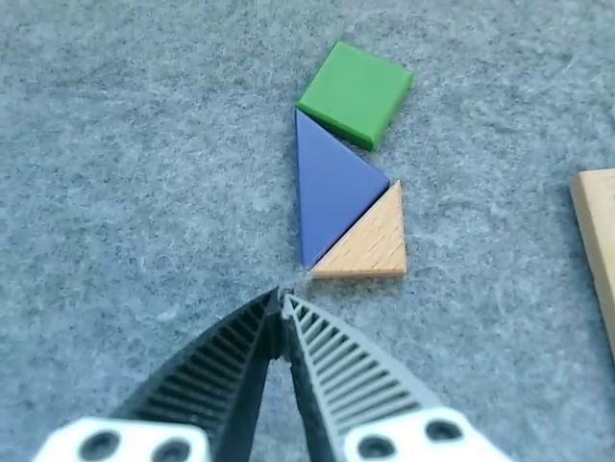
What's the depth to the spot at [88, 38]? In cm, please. Roughly 19.5 cm.
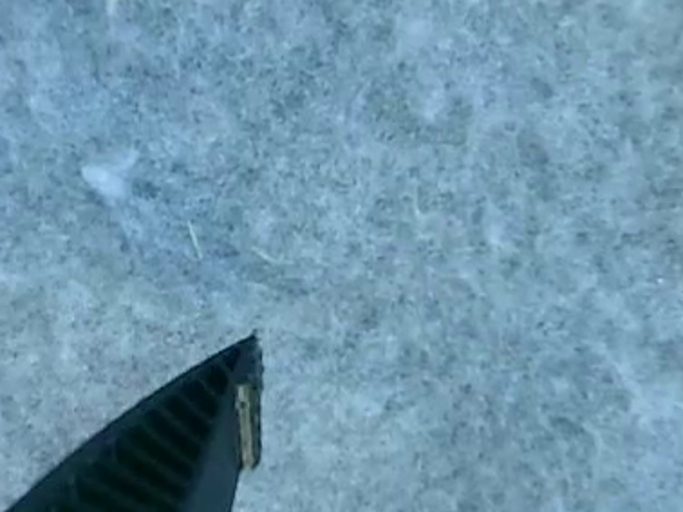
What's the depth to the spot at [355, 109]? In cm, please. Roughly 13.9 cm.
